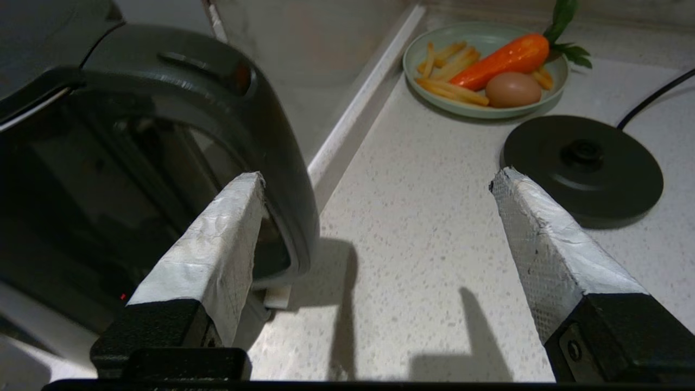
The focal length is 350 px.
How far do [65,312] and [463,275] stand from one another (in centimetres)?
26.5

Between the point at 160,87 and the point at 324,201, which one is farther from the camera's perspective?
the point at 324,201

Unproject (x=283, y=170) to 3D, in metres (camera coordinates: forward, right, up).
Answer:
(0.153, -0.028, 0.013)

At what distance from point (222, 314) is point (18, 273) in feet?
0.352

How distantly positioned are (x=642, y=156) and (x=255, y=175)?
38.4 cm

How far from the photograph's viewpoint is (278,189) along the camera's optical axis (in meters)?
0.155

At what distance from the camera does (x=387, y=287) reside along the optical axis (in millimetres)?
295

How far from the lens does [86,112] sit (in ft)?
0.406

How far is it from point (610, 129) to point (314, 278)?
338 mm

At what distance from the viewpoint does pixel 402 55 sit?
1.494 ft

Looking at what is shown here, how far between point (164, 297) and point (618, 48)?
56.8 centimetres

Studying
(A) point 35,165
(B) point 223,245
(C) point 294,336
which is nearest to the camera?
(B) point 223,245

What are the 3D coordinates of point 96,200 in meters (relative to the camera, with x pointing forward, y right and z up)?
(0.146, -0.105, 0.000)

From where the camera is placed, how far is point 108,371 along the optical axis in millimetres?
67

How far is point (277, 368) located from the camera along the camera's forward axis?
0.264m

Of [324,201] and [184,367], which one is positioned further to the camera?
[324,201]

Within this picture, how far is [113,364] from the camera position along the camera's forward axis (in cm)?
6.7

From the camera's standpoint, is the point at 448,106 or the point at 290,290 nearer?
the point at 290,290

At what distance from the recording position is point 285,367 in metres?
0.264

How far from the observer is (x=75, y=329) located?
168mm

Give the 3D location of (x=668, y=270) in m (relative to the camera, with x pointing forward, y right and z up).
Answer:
(0.282, 0.259, -0.057)

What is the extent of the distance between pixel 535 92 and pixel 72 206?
421 millimetres

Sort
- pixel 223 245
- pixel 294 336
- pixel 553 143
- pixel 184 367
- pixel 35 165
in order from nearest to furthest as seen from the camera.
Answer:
pixel 184 367 → pixel 223 245 → pixel 35 165 → pixel 294 336 → pixel 553 143
